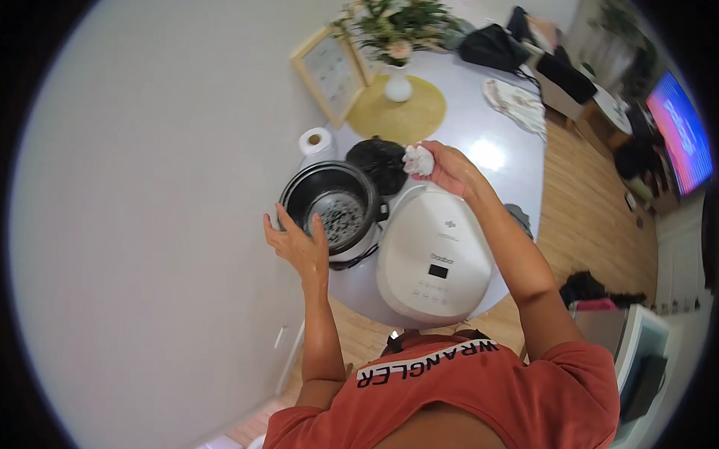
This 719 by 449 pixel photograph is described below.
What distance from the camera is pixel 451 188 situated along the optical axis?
1.149 ft

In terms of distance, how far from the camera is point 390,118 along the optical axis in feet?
2.431

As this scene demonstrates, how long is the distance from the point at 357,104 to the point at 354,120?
0.292 feet

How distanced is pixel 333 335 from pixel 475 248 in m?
0.301

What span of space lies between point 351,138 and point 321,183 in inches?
8.92

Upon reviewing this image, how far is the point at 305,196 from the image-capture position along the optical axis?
601 millimetres

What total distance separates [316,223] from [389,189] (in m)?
0.287

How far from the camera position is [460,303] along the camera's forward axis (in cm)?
37.0

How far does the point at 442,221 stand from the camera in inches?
16.22

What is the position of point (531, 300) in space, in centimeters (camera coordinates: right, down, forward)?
(24.7, 10.6, 25.2)

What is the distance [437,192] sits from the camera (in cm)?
43.7

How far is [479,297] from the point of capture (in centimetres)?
36.8

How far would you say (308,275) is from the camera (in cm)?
34.9

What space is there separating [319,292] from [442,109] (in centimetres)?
73.4

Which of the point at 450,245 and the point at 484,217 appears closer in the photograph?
the point at 484,217

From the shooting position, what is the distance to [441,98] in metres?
0.725

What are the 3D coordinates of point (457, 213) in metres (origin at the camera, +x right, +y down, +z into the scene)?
(0.187, -0.022, 0.414)

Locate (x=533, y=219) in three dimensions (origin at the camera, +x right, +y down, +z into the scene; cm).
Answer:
(50.5, -2.3, 53.8)

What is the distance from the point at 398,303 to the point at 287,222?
0.242 m
